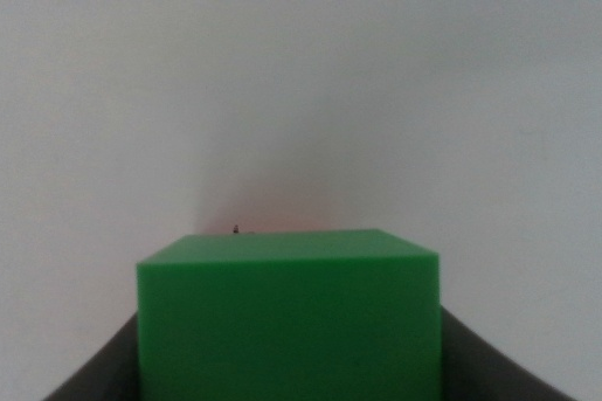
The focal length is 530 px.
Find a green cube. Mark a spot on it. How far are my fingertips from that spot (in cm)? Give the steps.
Where the fingertips would meet: pixel (297, 340), depth ≈ 11.9 cm
Green cube: pixel (290, 322), depth ≈ 8.7 cm
Forward = object depth - fingertip depth = 8.7 - 11.9 = -3.2 cm
Right of the fingertips ≈ -0.2 cm
Down from the fingertips ≈ -1.1 cm
Total distance = √(forward² + right² + down²) = √((-3.2)² + (-0.2)² + (-1.1)²) = 3.4 cm
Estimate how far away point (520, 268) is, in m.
0.181
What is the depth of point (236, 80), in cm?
17.2
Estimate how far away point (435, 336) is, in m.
0.096
